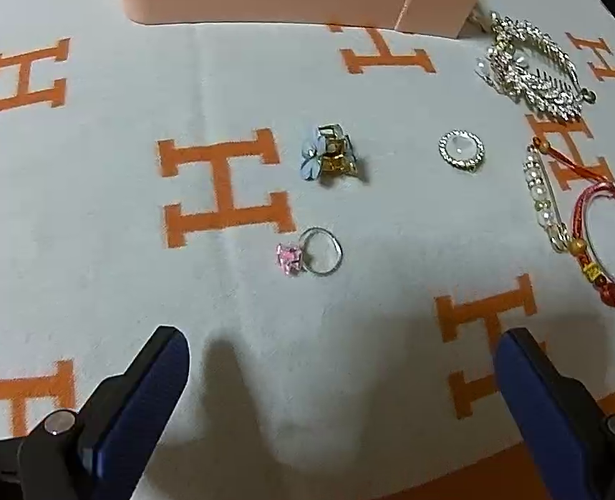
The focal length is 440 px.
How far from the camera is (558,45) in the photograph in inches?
8.93

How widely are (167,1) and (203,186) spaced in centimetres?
9.4

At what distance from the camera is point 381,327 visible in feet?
0.48

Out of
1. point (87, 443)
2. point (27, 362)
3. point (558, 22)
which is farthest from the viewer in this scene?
point (558, 22)

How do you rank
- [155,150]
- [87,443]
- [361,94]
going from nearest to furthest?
[87,443] → [155,150] → [361,94]

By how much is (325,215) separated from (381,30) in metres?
0.11

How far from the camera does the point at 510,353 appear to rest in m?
0.10

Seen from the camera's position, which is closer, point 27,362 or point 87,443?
point 87,443

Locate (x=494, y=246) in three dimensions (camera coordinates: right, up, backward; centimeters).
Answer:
(7.5, 0.0, -16.6)

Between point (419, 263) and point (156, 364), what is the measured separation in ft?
0.33

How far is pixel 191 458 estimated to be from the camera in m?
0.12

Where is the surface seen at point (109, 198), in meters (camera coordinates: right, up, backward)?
(-0.073, 0.018, -0.149)

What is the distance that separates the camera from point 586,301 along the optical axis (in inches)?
6.41

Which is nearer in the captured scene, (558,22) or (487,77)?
(487,77)

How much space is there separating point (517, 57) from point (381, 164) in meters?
0.12

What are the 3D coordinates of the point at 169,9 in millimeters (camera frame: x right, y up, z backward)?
(-66, 109, -175)

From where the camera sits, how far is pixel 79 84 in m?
0.16

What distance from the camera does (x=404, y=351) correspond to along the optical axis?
146mm

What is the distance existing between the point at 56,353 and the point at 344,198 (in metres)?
0.12

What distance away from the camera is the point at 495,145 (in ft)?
0.61

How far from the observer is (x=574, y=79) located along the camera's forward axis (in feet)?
0.69

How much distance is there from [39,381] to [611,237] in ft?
0.82

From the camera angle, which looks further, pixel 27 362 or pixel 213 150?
pixel 213 150
